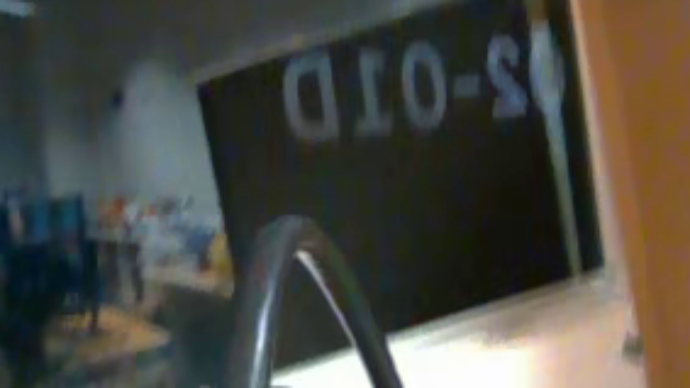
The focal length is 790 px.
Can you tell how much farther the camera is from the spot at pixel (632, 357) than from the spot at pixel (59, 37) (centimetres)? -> 32.9 cm more distance.
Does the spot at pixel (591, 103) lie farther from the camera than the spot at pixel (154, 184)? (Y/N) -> Y.
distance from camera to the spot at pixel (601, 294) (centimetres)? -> Depth: 102.8 cm.
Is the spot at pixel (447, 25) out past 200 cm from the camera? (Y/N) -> N.
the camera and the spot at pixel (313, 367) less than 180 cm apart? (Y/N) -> Y.
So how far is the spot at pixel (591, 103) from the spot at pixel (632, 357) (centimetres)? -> Looks like 31.3 cm.
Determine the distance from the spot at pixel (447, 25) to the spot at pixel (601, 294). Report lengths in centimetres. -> Estimated: 38.6 cm.
